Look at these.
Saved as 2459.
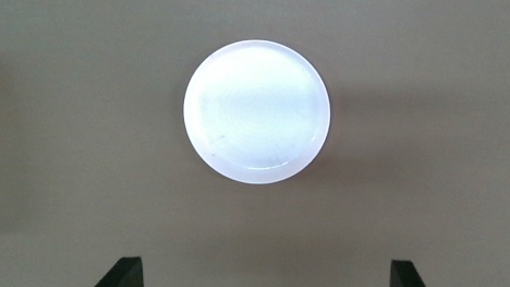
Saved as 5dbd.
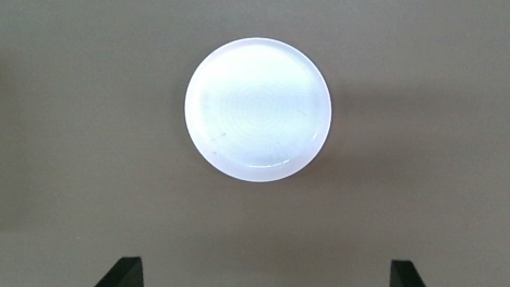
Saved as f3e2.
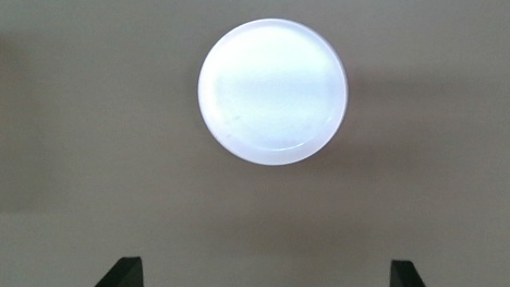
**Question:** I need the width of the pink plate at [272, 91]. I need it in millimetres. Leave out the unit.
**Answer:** 187

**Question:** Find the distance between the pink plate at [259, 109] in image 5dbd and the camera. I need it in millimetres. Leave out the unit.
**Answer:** 545

